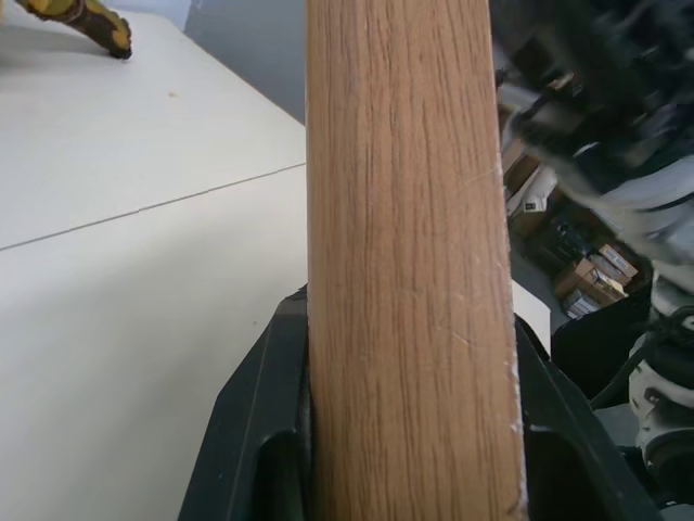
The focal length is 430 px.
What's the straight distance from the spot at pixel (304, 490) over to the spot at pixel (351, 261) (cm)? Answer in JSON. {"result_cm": 3.4}
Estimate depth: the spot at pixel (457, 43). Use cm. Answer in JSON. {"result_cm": 6.7}
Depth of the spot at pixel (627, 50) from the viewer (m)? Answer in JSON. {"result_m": 0.110}
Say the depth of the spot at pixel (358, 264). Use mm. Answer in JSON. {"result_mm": 63}
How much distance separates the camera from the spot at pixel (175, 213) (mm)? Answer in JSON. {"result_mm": 345}
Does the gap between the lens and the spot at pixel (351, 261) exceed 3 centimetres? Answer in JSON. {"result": true}
